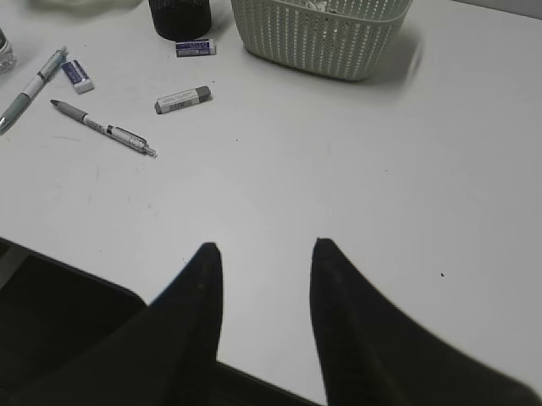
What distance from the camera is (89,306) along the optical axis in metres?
1.131

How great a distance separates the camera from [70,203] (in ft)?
1.320

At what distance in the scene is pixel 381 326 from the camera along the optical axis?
0.252ft

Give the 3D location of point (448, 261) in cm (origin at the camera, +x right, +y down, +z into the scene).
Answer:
(15.6, 6.6, 37.2)

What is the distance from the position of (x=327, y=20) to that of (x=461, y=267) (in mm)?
280

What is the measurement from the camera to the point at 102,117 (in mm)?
470

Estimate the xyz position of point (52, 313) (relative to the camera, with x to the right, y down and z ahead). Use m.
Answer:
(-0.587, 0.338, 1.120)

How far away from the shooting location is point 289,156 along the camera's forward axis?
44.1cm

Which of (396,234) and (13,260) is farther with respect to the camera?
(13,260)

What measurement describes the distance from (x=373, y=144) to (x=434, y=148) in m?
0.065

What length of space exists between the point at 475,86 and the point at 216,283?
503 mm

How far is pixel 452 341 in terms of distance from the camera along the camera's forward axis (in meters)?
0.332

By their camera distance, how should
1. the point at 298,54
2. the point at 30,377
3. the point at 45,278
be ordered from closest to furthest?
the point at 298,54, the point at 30,377, the point at 45,278

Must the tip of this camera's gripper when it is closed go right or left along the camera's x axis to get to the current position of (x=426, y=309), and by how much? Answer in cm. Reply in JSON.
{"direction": "right", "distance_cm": 12.8}

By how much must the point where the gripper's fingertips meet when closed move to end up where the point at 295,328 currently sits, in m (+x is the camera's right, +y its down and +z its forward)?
(0.020, 0.089, 0.215)

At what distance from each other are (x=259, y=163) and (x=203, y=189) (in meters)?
0.064

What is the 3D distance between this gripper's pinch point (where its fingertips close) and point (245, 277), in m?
0.246

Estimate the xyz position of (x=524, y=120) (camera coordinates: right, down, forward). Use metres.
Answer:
(0.286, -0.076, 0.476)

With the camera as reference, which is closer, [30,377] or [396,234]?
[396,234]

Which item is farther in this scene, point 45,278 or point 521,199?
point 45,278

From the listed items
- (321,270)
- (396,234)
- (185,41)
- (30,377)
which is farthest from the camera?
(30,377)

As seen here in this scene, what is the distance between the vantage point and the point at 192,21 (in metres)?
0.539

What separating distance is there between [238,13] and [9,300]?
1065 millimetres

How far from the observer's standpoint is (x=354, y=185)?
0.419 m

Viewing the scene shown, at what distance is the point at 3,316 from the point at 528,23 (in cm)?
132.8

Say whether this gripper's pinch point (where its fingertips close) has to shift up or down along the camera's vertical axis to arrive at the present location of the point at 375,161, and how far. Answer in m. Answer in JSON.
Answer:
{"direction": "up", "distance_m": 0.053}

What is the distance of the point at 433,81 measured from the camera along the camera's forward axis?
1.683ft
